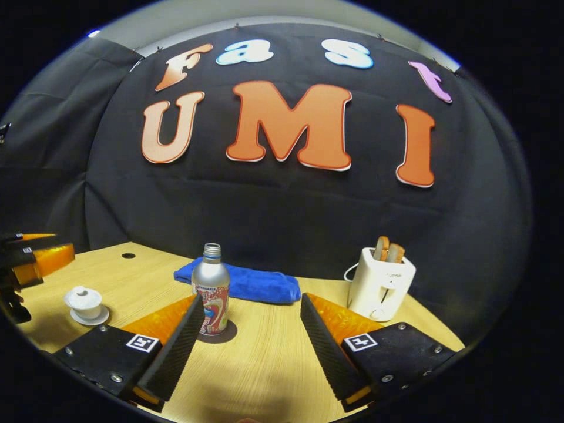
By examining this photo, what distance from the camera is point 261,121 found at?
47.5cm

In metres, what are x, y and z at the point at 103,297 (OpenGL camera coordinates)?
(-0.362, -0.208, -0.217)

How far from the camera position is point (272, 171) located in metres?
0.49

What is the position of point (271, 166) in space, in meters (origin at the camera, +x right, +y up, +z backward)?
(-0.025, 0.135, -0.488)

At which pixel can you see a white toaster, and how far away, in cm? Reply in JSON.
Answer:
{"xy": [380, 282], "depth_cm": 31.4}

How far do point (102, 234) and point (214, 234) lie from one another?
482mm

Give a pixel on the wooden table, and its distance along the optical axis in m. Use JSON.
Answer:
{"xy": [261, 358], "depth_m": 0.198}

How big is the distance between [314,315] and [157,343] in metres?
0.10

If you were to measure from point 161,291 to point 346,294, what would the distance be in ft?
1.51

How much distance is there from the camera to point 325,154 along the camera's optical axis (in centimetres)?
46.7

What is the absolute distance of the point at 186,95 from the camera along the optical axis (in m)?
0.49

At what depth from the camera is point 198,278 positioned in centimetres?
21.9

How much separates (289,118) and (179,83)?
19.90 inches

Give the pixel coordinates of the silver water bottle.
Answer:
(211,291)

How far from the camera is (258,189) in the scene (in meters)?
0.50

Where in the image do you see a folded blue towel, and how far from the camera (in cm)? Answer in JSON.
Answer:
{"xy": [243, 282], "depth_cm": 40.3}

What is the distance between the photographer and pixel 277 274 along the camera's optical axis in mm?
479

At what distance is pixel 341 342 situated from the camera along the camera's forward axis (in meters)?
0.07
